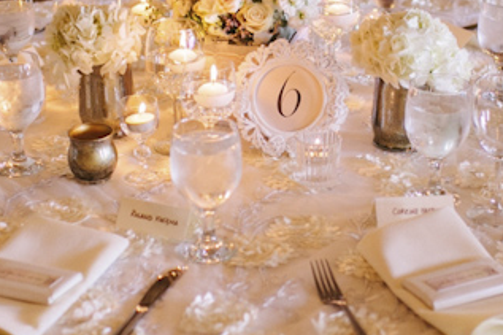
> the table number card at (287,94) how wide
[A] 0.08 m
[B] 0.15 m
B
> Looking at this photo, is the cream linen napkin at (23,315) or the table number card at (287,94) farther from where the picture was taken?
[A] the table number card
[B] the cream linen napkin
A
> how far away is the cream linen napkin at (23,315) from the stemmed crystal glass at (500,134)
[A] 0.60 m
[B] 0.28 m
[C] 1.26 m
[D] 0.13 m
A
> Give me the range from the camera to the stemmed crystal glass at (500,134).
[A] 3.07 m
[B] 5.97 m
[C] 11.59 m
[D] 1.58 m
D
